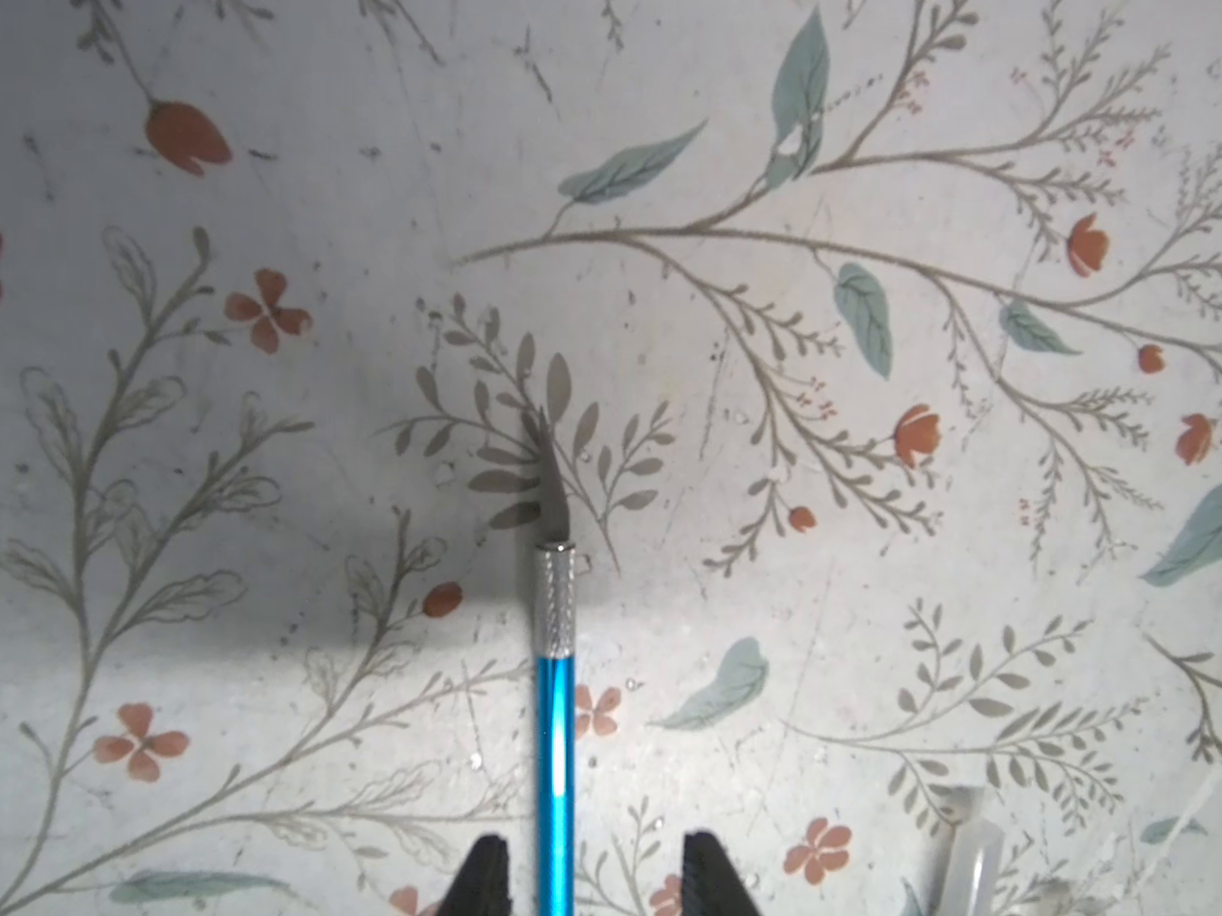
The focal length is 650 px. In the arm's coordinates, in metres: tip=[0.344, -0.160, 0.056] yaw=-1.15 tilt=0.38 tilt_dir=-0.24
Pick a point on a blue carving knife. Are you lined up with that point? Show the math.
Blue carving knife: pixel (555, 617)
Going straight down, the gripper lands at: (549, 744)
Gap right in the image ≈ 0.002 m
Gap up in the image ≈ 0.023 m
Image right, in the arm's axes = (cos(yaw), sin(yaw)) = (cos(-1.15), sin(-1.15)) = (0.408, -0.913)
Image up, in the arm's axes = (-sin(yaw), cos(yaw)) = (0.913, 0.408)
Move = gap right × image right + gap up × image up = 0.002 × (0.408, -0.913) + 0.023 × (0.913, 0.408) = (0.022, 0.008) m
New position = tip + move = (0.344, -0.160) + (0.022, 0.008) = (0.366, -0.152) m
Length of the move = √(0.022² + 0.008²) = 0.023 m
Lined up (within 0.02 m)? 0.023 ≥ 0.02, so no
